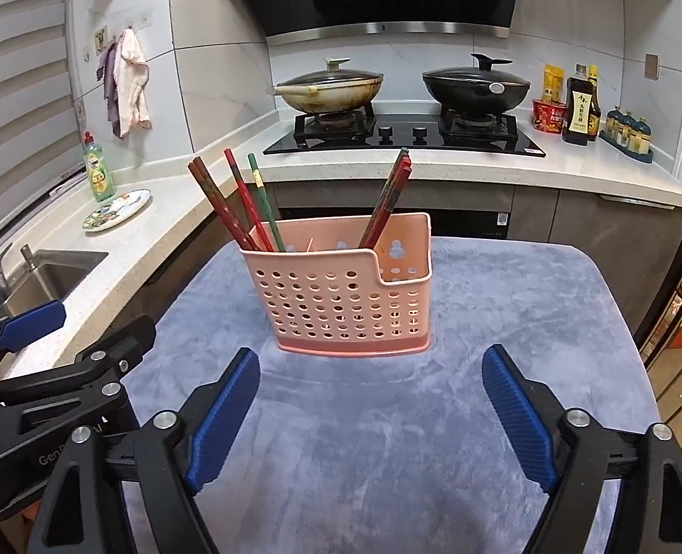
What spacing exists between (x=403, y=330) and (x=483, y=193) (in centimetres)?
50.3

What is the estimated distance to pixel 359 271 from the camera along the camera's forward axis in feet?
0.983

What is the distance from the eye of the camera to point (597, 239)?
67.9 cm

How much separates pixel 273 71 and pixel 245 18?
0.288 meters

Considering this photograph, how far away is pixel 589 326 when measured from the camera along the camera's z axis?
33.6 cm

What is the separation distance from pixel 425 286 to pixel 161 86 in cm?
85.0

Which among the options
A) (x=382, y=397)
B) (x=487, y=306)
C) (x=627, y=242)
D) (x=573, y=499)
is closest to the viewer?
(x=573, y=499)

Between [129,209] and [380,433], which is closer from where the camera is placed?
[380,433]

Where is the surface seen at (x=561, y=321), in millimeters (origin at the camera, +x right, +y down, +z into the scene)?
(283, 61, 354)

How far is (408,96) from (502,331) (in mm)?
1051

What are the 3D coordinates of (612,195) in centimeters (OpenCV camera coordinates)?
(66.3, -19.7, 58.6)

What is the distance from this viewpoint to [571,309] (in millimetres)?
365

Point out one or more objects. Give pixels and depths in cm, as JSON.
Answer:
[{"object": "sauce bottle", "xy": [580, 114], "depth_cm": 72.0}]

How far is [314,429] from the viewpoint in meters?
0.305

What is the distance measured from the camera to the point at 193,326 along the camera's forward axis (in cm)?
45.0

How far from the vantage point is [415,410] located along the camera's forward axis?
30.5cm

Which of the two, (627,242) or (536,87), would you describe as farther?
(536,87)

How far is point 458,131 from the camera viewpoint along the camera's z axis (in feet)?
2.740
